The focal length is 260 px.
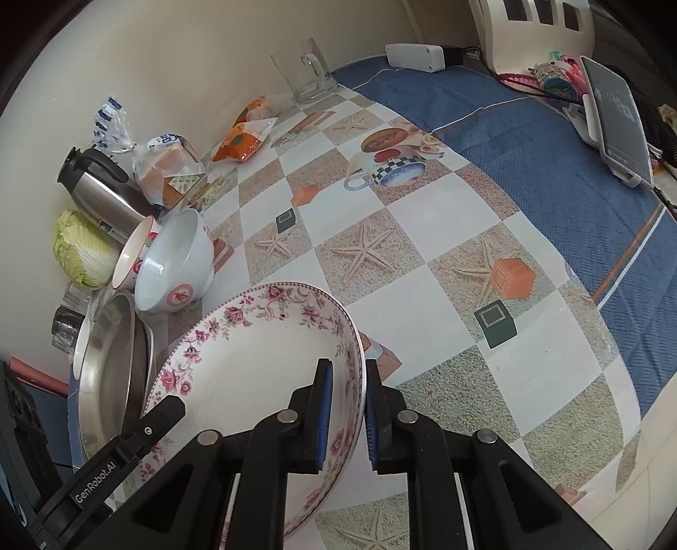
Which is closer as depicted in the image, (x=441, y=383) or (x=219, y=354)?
(x=441, y=383)

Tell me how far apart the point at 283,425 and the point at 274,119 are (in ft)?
1.334

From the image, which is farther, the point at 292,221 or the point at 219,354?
the point at 292,221

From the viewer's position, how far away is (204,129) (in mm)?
422

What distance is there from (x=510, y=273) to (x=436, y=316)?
2.28 inches

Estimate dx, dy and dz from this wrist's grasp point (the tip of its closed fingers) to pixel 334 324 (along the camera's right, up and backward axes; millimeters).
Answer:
(-6, 22, -17)

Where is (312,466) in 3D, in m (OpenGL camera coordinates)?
(-0.009, -0.049, -0.064)

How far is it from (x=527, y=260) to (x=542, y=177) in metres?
0.091

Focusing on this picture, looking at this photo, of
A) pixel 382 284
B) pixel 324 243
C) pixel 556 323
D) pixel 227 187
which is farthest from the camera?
pixel 227 187

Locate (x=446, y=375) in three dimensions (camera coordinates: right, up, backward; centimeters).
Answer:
(5.8, -4.3, -13.4)

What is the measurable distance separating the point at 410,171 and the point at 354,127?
0.121 meters

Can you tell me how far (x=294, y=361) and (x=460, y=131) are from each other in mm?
259

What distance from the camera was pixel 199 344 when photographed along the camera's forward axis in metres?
0.186

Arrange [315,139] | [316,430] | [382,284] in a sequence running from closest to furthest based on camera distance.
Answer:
[316,430], [382,284], [315,139]

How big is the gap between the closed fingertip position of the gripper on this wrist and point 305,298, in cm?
5.6

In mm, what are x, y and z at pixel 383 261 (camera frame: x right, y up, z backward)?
(28, 26, -178)

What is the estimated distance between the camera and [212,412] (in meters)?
0.164

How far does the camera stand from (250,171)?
315 millimetres

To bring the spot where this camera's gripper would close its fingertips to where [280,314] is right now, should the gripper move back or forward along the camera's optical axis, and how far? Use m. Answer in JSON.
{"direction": "forward", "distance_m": 0.047}

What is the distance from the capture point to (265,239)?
0.779ft

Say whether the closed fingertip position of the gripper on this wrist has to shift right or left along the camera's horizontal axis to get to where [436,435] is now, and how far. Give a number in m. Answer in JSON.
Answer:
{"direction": "right", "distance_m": 0.027}

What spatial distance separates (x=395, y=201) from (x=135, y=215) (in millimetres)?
520

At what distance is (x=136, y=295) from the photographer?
0.697 feet

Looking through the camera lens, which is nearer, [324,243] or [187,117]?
[324,243]

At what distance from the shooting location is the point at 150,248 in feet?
0.787

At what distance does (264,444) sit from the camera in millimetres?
64

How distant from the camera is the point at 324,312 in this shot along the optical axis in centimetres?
15.3
